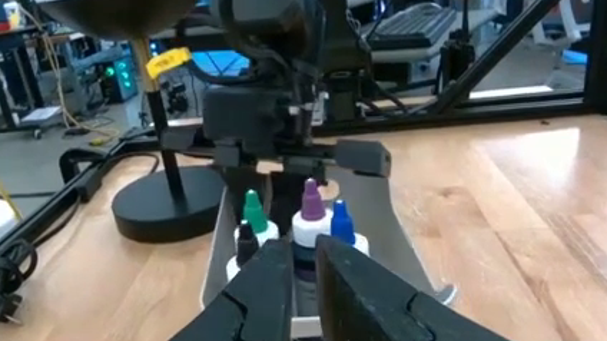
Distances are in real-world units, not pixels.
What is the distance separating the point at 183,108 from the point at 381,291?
3.496 meters

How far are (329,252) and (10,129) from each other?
4.571m

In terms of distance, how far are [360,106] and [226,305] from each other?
69.4 cm

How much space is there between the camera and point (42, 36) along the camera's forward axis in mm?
3665

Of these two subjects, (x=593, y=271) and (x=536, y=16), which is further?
(x=536, y=16)

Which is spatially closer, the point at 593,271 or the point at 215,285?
the point at 215,285

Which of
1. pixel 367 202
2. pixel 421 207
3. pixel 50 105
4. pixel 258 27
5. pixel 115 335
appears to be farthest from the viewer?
pixel 50 105

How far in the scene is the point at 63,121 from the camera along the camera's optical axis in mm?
4094

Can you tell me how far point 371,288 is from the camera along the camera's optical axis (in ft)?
0.257

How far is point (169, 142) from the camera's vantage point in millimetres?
376

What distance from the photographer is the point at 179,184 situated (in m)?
0.528

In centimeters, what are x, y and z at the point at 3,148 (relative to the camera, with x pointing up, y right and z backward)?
(18.6, -253.6, -366.0)

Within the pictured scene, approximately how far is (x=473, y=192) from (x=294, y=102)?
0.904ft

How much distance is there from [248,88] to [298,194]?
0.087 meters

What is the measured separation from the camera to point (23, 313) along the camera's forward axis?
38.7 centimetres

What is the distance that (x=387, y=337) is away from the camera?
0.065m

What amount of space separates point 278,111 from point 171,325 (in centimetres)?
19.2

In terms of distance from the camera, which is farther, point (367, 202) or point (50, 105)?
point (50, 105)

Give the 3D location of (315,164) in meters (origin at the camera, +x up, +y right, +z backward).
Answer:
(0.005, 0.008, -0.343)

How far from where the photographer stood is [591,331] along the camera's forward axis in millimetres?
321

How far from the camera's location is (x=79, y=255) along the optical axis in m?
0.470

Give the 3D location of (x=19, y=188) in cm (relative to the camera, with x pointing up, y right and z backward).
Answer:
(-11.6, -182.1, -278.8)

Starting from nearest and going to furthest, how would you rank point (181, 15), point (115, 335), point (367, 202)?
1. point (115, 335)
2. point (367, 202)
3. point (181, 15)
